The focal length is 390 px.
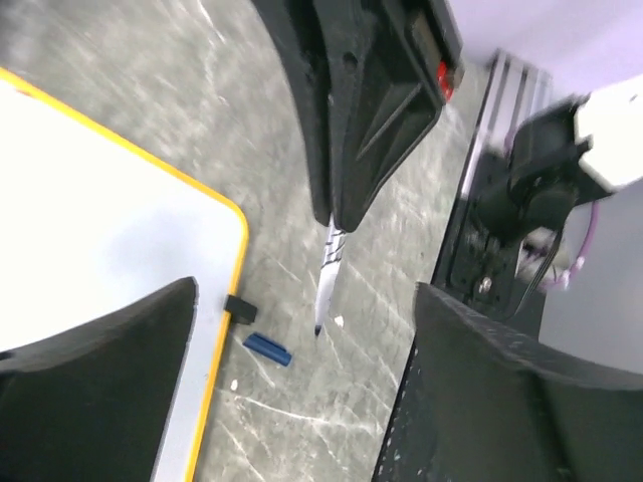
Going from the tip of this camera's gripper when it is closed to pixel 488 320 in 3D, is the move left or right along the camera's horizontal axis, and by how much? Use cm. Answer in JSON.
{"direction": "right", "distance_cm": 5.1}

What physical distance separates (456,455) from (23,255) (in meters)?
0.233

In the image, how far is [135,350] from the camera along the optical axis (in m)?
0.102

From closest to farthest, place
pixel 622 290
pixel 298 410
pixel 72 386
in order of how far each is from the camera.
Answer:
pixel 72 386 < pixel 298 410 < pixel 622 290

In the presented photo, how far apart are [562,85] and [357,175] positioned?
1.813 feet

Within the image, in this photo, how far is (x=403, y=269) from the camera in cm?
39.6

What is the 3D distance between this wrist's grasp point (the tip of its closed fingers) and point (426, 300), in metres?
0.045

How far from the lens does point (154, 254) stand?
271 mm

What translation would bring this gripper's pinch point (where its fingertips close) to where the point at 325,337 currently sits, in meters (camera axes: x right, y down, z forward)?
(0.010, 0.066, 0.201)

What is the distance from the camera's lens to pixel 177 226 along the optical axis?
0.288 meters

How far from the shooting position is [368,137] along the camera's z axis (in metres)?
0.188

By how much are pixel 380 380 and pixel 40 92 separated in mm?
326

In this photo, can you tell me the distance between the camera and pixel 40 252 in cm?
22.0

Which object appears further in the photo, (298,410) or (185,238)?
(298,410)

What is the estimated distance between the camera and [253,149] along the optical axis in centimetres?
40.7

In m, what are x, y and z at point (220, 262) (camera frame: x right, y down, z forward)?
(-0.079, 0.015, 0.311)

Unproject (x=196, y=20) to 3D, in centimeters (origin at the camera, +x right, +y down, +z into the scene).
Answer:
(-14.5, -26.1, 45.6)

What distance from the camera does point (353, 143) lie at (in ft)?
0.588

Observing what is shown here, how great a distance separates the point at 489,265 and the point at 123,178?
352mm

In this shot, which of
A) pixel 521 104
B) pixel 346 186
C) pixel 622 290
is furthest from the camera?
pixel 521 104

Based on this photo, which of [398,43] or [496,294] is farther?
[496,294]

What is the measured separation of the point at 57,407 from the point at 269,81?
0.432m

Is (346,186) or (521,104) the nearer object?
(346,186)

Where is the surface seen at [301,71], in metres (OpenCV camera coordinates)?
(-0.008, -0.078, 0.177)

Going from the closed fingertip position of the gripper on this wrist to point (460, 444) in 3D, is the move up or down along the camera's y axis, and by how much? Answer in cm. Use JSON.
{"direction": "down", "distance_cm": 3.5}

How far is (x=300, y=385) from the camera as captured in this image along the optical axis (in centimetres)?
33.0

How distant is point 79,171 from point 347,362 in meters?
0.252
